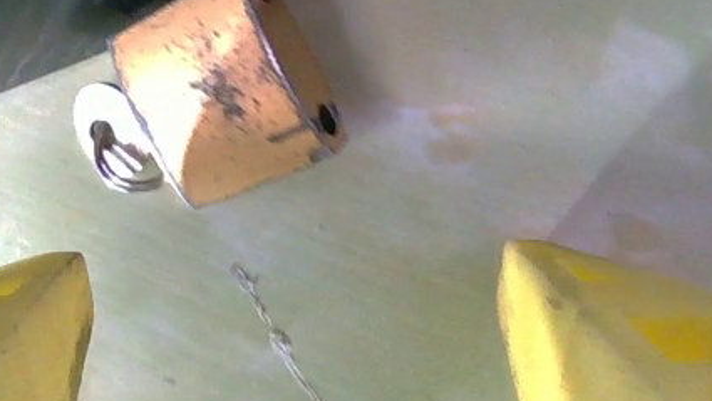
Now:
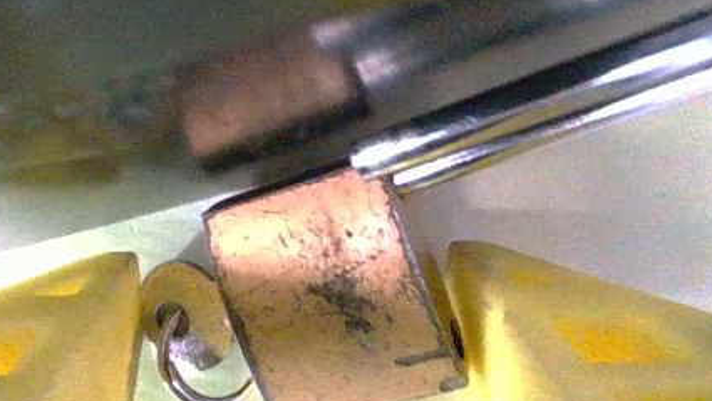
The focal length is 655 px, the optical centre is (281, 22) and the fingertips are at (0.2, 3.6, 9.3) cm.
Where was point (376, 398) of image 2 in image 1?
[259, 174]
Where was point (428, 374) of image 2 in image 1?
[297, 148]
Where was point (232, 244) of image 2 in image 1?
[130, 57]
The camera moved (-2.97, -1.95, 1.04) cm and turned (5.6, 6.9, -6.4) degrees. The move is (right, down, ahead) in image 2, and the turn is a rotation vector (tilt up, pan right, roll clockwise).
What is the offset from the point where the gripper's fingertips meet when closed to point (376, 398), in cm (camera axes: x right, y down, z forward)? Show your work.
Same point in image 1: (259, 174)
Lens distortion: small
With the camera's turn undone = (259, 174) rotated by (-5.6, -6.9, 6.4) degrees = (156, 238)
Parallax in x = 156 − 376 = -220 px
Pixels from centre = 156 − 281 = -125 px
Depth = (focal length × move right − pixels from centre × move ahead) ÷ parallax = (655 × (-2.97) − (-125) × 1.04) ÷ (-220) = (-1945.35 − (-130)) ÷ (-220) = -1815.35 ÷ (-220) = 8.3 cm
Right of the camera = (x − centre x) × depth ÷ focal length = (376 − 281) × 8.3 ÷ 655 = 1.2 cm
Down from the camera = (y − centre y) × depth ÷ focal length = (398 − 22) × 8.3 ÷ 655 = 4.8 cm
From the fingertips = (right, down, depth) − fingertips = (1.2, 4.8, 8.3) − (0.2, 3.6, 9.3) = (1.0, 1.2, -1.0) cm
Would closing now pinch that exact spot? yes
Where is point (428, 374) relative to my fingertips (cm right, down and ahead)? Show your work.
Same point in image 1: (297, 148)
Lens distortion: small
With the camera's turn undone = (297, 148) rotated by (-5.6, -6.9, 6.4) degrees = (199, 213)
Parallax in x = 199 − 428 = -229 px
Pixels from centre = 199 − 281 = -82 px
Depth = (focal length × move right − pixels from centre × move ahead) ÷ parallax = (655 × (-2.97) − (-82) × 1.04) ÷ (-229) = (-1945.35 − (-85.28)) ÷ (-229) = -1860.07 ÷ (-229) = 8.1 cm
Right of the camera = (x − centre x) × depth ÷ focal length = (428 − 281) × 8.1 ÷ 655 = 1.8 cm
Down from the camera = (y − centre y) × depth ÷ focal length = (374 − 22) × 8.1 ÷ 655 = 4.4 cm
From the fingertips = (right, down, depth) − fingertips = (1.8, 4.4, 8.1) − (0.2, 3.6, 9.3) = (1.6, 0.8, -1.2) cm
Would closing now pinch that exact spot? yes
